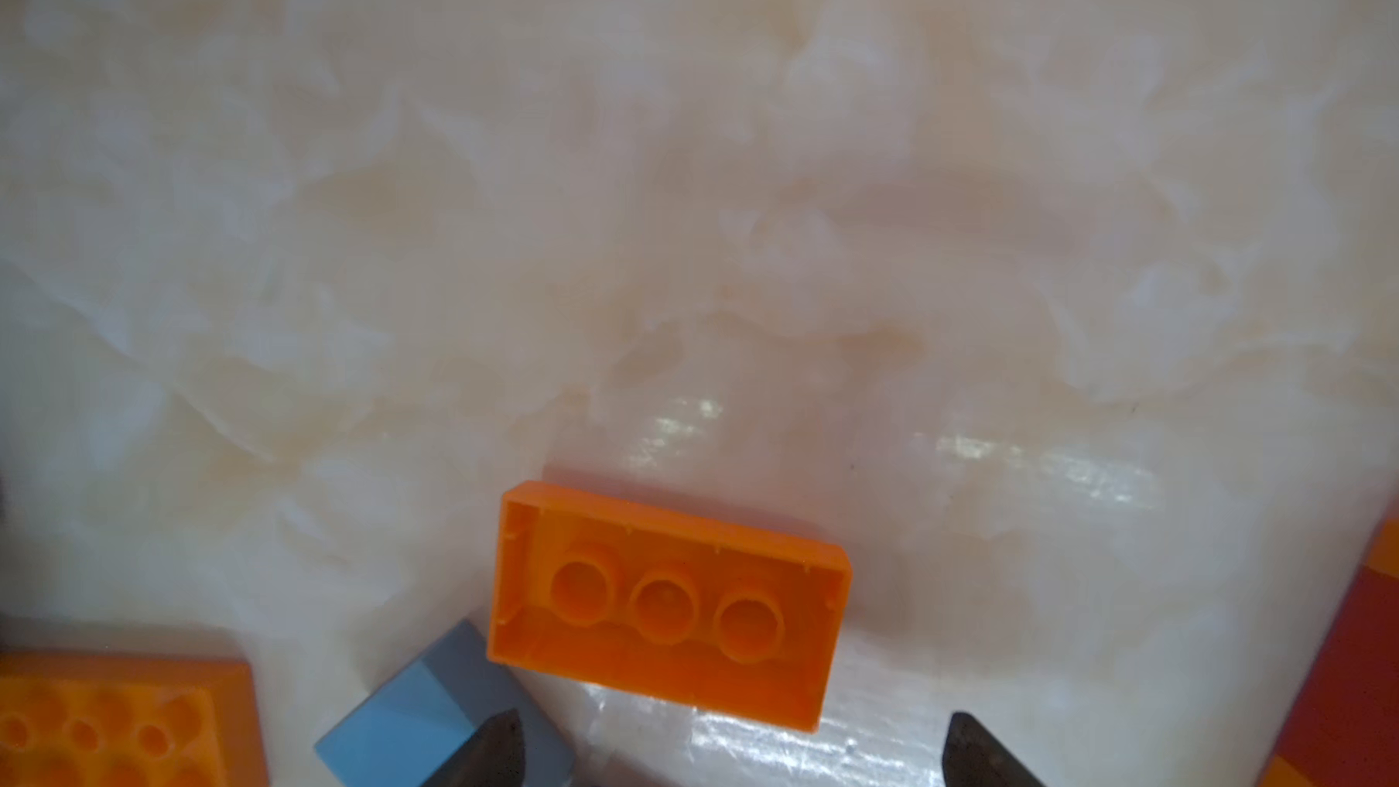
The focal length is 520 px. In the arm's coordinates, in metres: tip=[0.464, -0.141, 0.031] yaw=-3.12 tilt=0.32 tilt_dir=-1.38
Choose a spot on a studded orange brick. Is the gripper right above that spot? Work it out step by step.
Studded orange brick: pixel (120, 741)
Going straight down, the gripper lands at: (734, 724)
Error right in the picture ≈ -0.135 m
Error up in the picture ≈ -0.015 m
Picture right, in the arm's axes = (cos(yaw), sin(yaw)) = (cos(-3.12), sin(-3.12)) = (-1.000, -0.022)
Picture up, in the arm's axes = (-sin(yaw), cos(yaw)) = (0.022, -1.000)
Move = error right × picture right + error up × picture up = -0.135 × (-1.000, -0.022) + (-0.015) × (0.022, -1.000) = (0.135, 0.018) m
Target = tip + move = (0.464, -0.141) + (0.135, 0.018) = (0.599, -0.123) m
Length of the move = √(0.135² + 0.018²) = 0.136 m
Lined up (within 0.02 m)? 0.136 ≥ 0.02, so no
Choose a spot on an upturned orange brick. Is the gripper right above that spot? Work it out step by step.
Upturned orange brick: pixel (672, 610)
Going straight down, the gripper lands at: (734, 724)
Error right in the picture ≈ -0.012 m
Error up in the picture ≈ 0.018 m
Picture right, in the arm's axes = (cos(yaw), sin(yaw)) = (cos(-3.12), sin(-3.12)) = (-1.000, -0.022)
Picture up, in the arm's axes = (-sin(yaw), cos(yaw)) = (0.022, -1.000)
Move = error right × picture right + error up × picture up = -0.012 × (-1.000, -0.022) + 0.018 × (0.022, -1.000) = (0.012, -0.018) m
Target = tip + move = (0.464, -0.141) + (0.012, -0.018) = (0.476, -0.159) m
Length of the move = √(0.012² + (-0.018)²) = 0.022 m
Lined up (within 0.02 m)? 0.022 ≥ 0.02, so no
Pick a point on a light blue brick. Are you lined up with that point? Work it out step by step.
Light blue brick: pixel (419, 730)
Going straight down, the gripper lands at: (734, 724)
Error right in the picture ≈ -0.062 m
Error up in the picture ≈ -0.005 m
Picture right, in the arm's axes = (cos(yaw), sin(yaw)) = (cos(-3.12), sin(-3.12)) = (-1.000, -0.022)
Picture up, in the arm's axes = (-sin(yaw), cos(yaw)) = (0.022, -1.000)
Move = error right × picture right + error up × picture up = -0.062 × (-1.000, -0.022) + (-0.005) × (0.022, -1.000) = (0.062, 0.006) m
Target = tip + move = (0.464, -0.141) + (0.062, 0.006) = (0.526, -0.135) m
Length of the move = √(0.062² + 0.006²) = 0.062 m
Lined up (within 0.02 m)? 0.062 ≥ 0.02, so no
